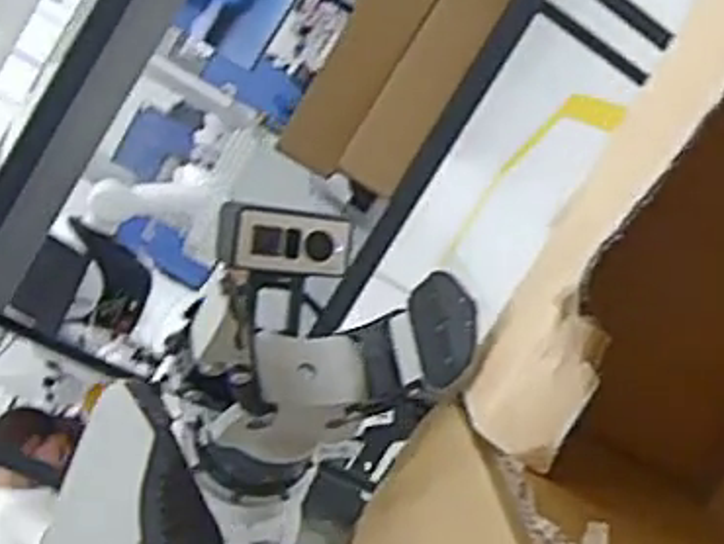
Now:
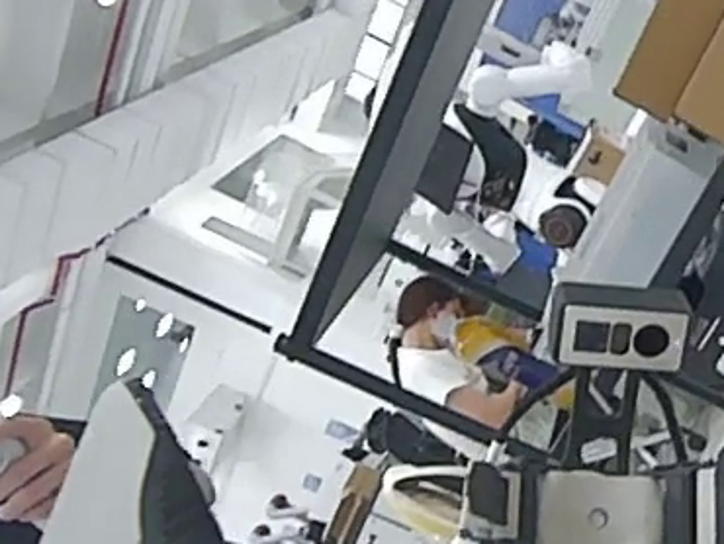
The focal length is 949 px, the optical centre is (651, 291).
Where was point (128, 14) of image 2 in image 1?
out of view
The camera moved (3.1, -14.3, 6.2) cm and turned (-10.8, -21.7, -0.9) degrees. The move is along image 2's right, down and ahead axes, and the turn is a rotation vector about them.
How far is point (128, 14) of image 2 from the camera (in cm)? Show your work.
In image 1: out of view, so can't triangulate
Depth by eye ≈ 504.2 cm
